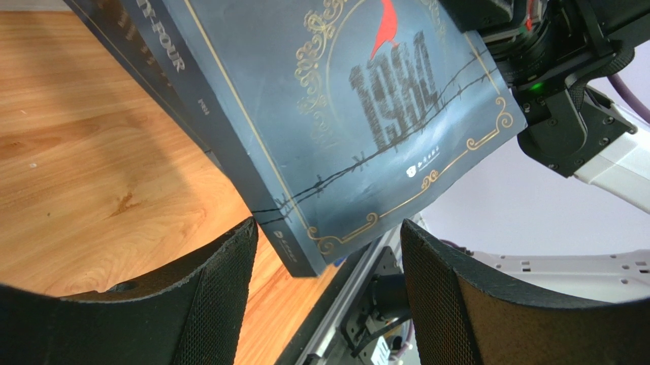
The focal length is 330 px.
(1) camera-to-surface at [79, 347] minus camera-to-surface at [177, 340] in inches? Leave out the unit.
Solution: -0.9
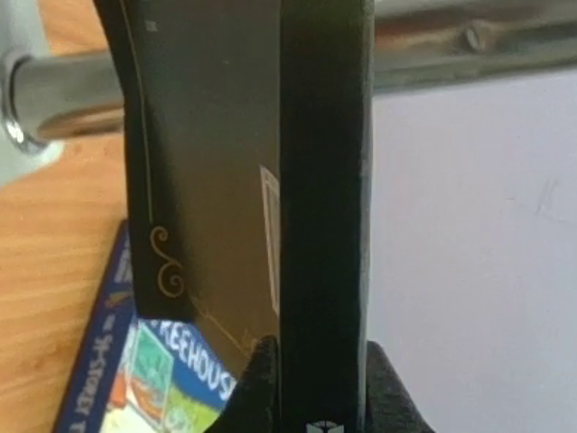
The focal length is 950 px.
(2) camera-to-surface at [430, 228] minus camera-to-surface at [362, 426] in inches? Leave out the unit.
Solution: 30.7
